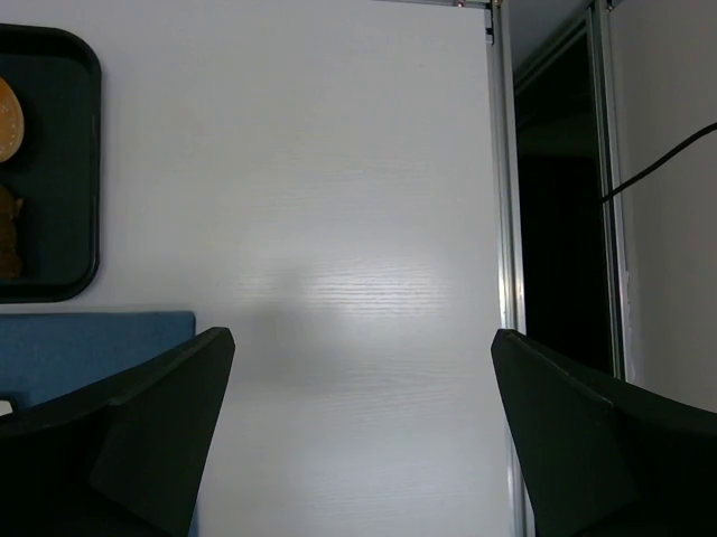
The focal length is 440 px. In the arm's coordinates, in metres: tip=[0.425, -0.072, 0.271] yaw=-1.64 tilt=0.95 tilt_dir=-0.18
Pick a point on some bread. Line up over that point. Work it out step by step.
Bread: at (11, 112)
Spot straight below the gripper: (317, 320)
Gap right in the image ≈ -0.266 m
Gap up in the image ≈ 0.185 m
Image right, in the arm's axes = (cos(yaw), sin(yaw)) = (cos(-1.64), sin(-1.64)) = (-0.069, -0.998)
Image up, in the arm's axes = (-sin(yaw), cos(yaw)) = (0.998, -0.069)
Move = gap right · image right + gap up · image up = -0.266 · (-0.069, -0.998) + 0.185 · (0.998, -0.069) = (0.203, 0.253) m
Target = tip + move = (0.425, -0.072) + (0.203, 0.253) = (0.628, 0.181) m
Length of the move = √(0.203² + 0.253²) = 0.324 m
Lined up before moving (within 0.02 m)? 0.324 ≥ 0.02, so no
